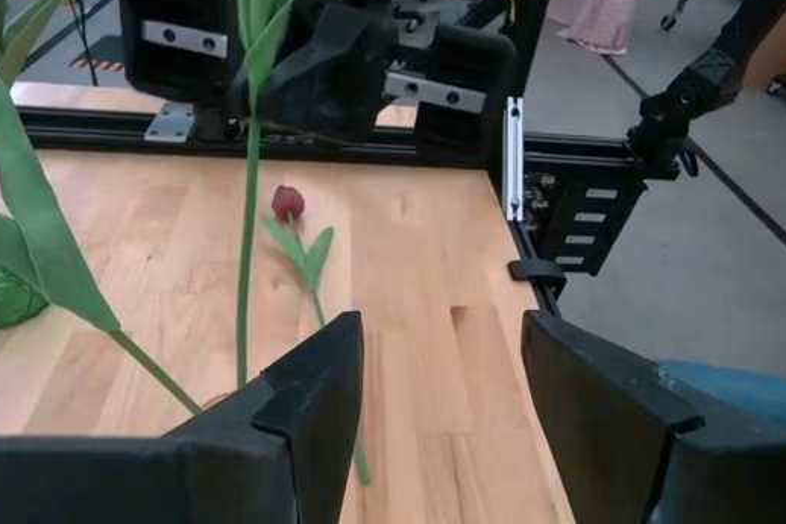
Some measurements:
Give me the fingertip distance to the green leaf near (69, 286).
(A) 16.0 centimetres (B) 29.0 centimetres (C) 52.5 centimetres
(A) 16.0 centimetres

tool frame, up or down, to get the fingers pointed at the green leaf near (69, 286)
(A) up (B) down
(B) down

